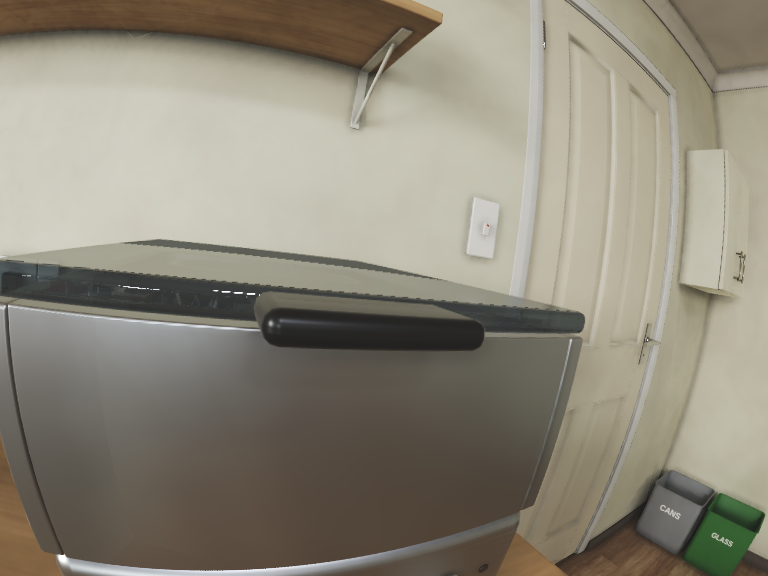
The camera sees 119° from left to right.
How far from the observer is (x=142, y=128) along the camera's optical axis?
0.428m

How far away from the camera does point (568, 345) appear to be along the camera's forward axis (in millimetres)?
157

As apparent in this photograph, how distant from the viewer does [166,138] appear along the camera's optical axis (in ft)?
1.465

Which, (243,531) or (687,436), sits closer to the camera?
(243,531)

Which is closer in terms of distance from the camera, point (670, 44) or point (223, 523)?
point (223, 523)

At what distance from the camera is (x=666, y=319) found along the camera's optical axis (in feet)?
3.701

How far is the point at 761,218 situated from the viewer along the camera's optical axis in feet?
3.636

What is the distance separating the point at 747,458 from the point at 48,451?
224.0 cm

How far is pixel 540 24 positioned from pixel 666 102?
2.607 ft

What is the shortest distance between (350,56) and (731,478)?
2.288 meters

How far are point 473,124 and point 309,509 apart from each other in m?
0.695

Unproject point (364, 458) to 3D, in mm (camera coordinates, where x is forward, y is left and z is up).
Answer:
(120, 7, -60)

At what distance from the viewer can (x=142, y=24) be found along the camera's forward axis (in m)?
0.370

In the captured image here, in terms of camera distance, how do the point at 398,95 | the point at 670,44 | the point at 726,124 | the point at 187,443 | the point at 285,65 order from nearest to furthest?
the point at 187,443
the point at 285,65
the point at 398,95
the point at 670,44
the point at 726,124

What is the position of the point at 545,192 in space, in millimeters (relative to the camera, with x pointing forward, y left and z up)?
(773, -369, 218)

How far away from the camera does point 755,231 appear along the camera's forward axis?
114.4cm

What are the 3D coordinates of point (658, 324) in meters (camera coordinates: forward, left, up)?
(1.109, -1.019, -0.136)

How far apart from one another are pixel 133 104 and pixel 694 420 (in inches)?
94.90

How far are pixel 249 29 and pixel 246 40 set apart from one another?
0.036 meters

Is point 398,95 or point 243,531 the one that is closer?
point 243,531

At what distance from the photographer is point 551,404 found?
15.9 centimetres

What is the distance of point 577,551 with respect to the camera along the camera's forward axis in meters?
1.210

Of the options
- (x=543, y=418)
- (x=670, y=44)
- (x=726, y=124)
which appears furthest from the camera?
(x=726, y=124)
